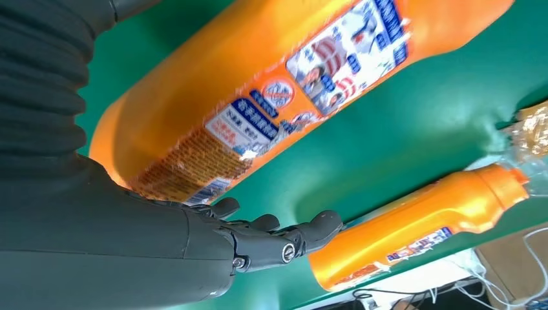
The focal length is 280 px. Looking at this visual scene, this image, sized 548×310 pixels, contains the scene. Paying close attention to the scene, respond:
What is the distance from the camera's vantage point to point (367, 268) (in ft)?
1.245

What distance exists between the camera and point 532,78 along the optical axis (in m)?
0.250

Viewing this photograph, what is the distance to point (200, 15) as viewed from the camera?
6.71 inches

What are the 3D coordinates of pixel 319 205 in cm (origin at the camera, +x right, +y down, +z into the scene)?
(6.0, 6.0, 35.7)

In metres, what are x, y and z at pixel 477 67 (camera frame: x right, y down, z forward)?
(0.169, -0.076, 0.228)

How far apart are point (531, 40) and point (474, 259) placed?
59.2 centimetres

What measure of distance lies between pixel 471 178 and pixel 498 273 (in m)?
0.439

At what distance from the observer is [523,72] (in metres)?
0.243

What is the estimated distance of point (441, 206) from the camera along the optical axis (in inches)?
12.93

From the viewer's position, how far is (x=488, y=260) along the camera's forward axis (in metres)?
0.612

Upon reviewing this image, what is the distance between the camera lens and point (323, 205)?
14.03 inches

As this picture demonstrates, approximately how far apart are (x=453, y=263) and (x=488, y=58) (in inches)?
23.42

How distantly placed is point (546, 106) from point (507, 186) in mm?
90

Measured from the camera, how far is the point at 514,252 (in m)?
0.594

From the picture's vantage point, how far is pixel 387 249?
14.26 inches

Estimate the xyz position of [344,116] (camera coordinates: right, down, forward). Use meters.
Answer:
(0.063, -0.037, 0.243)

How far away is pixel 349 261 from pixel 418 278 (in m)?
0.420

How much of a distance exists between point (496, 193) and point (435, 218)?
0.069 m
